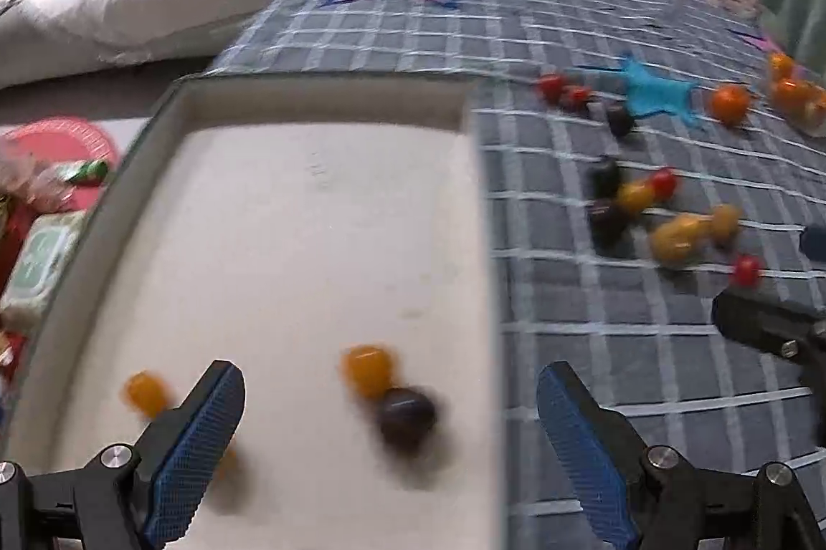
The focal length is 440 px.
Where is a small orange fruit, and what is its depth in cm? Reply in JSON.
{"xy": [367, 364], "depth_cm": 16.7}
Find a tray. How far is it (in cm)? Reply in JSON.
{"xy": [279, 221], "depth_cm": 23.6}
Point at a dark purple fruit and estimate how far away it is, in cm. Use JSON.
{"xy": [406, 412], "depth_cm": 15.4}
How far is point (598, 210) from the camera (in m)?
0.22
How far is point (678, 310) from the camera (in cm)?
20.2
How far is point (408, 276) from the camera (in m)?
0.21
